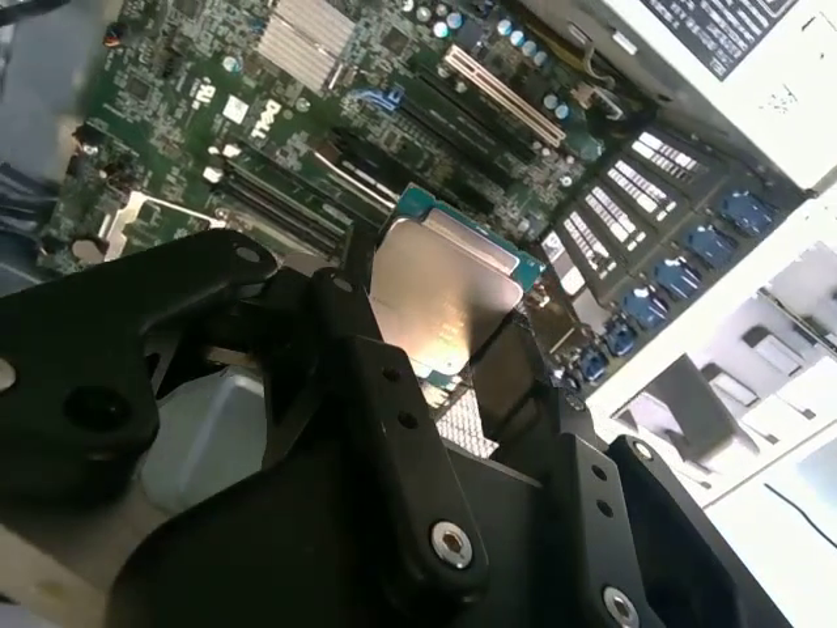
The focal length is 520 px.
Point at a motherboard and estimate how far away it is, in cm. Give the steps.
Position in the image: (280, 121)
Edge pixels: (75, 137), (648, 106)
Apparent size = √((648 - 75)² + (137 - 106)²) = 574 px
Real size ≈ 33.6 cm
Distance = focal length · real size / apparent size = 520 · 33.6 / 574 = 30.4 cm
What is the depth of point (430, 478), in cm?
7.0
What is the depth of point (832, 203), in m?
0.19
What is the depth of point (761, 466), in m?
0.52
